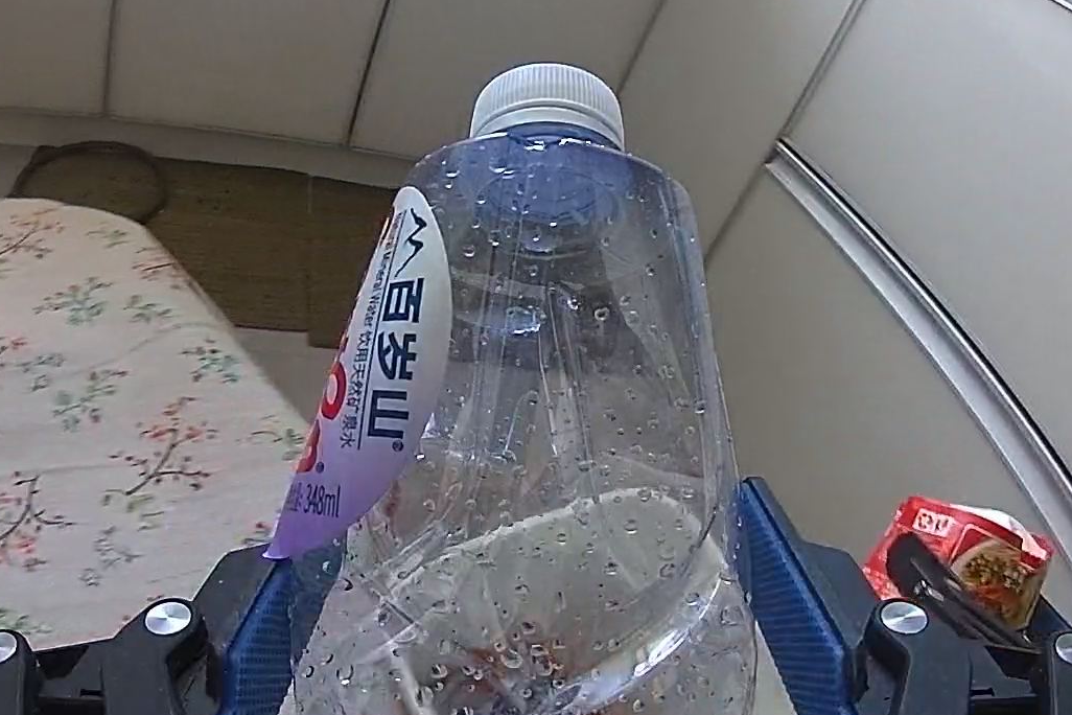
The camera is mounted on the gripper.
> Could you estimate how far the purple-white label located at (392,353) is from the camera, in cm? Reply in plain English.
The z-distance from the camera to the purple-white label located at (392,353) is 8.9 centimeters.
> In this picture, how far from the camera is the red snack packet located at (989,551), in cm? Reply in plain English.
Looking through the camera, the red snack packet located at (989,551) is about 19.0 centimeters away.
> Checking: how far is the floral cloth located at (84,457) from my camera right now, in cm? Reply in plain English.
The depth of the floral cloth located at (84,457) is 27.0 centimeters.
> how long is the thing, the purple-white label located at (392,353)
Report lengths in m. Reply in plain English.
At its longest, the purple-white label located at (392,353) measures roughly 0.049 meters.
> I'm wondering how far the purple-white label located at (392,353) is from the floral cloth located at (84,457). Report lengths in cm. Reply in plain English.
The actual distance between the floral cloth located at (84,457) and the purple-white label located at (392,353) is close to 29.0 centimeters.
